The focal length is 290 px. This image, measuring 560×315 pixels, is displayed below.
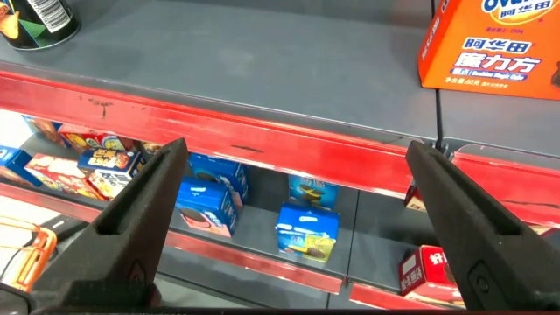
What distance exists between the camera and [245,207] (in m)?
0.669

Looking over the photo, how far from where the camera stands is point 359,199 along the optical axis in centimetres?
66.0

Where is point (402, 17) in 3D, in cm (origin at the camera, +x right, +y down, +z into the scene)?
(12.7, -14.3, 28.8)

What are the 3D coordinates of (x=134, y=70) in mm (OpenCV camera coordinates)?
(-131, -80, 261)

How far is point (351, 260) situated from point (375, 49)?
457 mm

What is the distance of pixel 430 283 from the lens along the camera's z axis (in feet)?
1.464

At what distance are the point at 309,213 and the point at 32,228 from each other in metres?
1.230

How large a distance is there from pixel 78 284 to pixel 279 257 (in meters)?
0.575

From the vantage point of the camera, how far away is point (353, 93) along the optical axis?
0.230m

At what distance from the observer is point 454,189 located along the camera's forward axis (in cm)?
9.0

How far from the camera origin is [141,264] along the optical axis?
0.078 m

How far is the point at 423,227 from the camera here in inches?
24.27

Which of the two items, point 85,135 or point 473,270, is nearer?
point 473,270

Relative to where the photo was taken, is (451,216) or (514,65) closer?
(451,216)

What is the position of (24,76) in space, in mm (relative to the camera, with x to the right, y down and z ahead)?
(-239, -76, 269)

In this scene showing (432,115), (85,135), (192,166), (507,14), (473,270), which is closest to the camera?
(473,270)

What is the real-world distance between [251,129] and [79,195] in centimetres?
66.2

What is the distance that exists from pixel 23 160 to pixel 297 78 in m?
0.773

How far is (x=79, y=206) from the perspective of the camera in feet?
2.226

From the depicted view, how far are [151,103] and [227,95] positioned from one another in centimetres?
6.6

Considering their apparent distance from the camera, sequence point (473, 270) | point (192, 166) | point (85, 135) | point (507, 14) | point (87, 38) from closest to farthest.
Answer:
point (473, 270)
point (507, 14)
point (87, 38)
point (192, 166)
point (85, 135)

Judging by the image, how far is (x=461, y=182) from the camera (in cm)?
9.4

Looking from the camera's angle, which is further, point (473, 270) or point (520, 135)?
point (520, 135)
